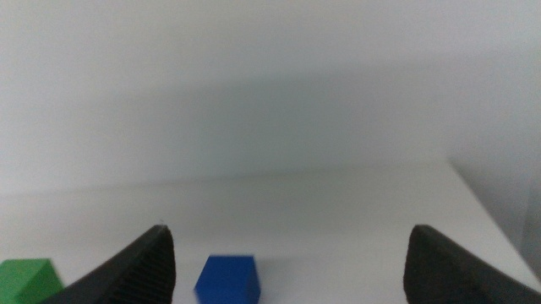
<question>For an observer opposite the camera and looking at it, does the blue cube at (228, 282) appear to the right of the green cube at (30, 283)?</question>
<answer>no</answer>
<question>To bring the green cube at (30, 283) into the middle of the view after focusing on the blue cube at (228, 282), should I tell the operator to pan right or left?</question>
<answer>left</answer>
